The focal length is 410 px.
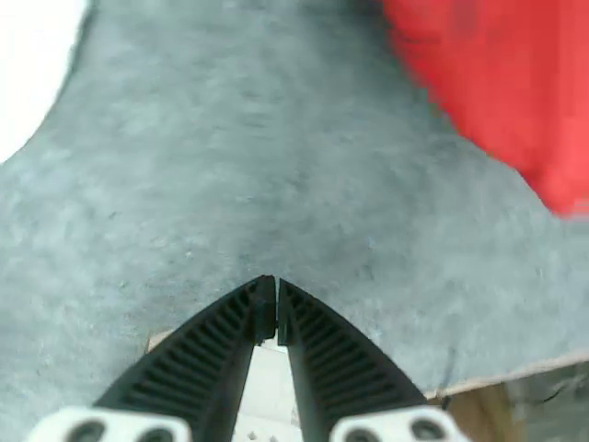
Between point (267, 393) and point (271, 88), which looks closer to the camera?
point (271, 88)

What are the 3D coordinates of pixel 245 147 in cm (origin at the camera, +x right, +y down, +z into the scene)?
(-2.8, -3.5, 19.9)

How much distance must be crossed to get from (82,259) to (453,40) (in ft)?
0.674

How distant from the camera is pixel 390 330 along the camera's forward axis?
0.236 m

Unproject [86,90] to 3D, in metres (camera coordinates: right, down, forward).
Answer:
(-0.099, -0.060, 0.192)

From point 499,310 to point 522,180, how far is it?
7.4 cm

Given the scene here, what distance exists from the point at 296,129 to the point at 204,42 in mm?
55

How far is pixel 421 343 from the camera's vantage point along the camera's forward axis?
23.9cm

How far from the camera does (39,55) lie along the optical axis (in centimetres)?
18.7

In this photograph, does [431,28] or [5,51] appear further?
[5,51]

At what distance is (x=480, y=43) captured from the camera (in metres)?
0.133

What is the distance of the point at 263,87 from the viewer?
0.189m

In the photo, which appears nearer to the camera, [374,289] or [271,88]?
[271,88]

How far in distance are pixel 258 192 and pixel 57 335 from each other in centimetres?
15.0

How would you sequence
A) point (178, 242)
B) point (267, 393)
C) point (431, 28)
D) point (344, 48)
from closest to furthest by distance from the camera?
point (431, 28), point (344, 48), point (178, 242), point (267, 393)

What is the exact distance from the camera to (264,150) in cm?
19.9

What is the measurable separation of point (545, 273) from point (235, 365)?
0.623ft

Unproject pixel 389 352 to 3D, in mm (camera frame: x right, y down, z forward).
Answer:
(51, 76, 243)

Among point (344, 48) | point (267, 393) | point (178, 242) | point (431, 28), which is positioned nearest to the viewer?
point (431, 28)

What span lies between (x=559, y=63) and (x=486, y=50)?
2.2 cm

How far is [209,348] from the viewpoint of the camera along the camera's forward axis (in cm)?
9.9

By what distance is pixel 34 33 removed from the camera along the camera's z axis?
0.601ft

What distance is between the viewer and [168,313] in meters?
0.236
